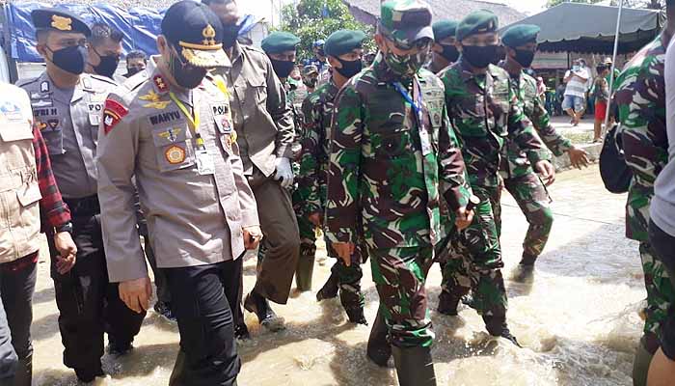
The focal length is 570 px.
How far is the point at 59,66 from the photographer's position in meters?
3.09

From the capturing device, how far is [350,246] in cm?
276

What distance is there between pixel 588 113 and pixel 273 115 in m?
18.6

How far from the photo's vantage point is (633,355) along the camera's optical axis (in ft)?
11.3

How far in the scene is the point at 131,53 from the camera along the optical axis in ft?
21.2

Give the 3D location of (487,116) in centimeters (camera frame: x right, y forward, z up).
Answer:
(94, 354, 48)

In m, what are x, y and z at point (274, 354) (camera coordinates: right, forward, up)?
(-0.40, 3.62, -1.03)

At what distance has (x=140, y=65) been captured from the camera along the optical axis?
6359mm

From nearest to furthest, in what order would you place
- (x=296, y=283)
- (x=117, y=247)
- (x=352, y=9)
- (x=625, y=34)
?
(x=117, y=247)
(x=296, y=283)
(x=625, y=34)
(x=352, y=9)

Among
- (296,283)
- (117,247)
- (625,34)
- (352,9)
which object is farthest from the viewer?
(352,9)

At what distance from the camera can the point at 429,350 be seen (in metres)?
2.69

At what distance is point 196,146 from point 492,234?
1952 mm

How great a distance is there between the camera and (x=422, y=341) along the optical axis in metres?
2.66

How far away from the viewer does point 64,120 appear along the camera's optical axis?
10.1 ft

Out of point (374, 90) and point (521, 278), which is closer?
point (374, 90)

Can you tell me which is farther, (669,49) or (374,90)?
(374,90)

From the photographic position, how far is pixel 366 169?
2.78 m

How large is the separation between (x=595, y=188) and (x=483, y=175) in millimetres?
5892

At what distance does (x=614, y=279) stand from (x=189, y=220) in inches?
156

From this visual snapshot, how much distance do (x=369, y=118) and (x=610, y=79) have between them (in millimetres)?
9613

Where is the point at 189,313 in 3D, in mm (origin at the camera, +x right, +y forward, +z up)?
(-600, 2297, -487)

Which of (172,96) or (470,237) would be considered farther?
(470,237)

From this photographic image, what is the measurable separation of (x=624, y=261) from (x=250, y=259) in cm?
365
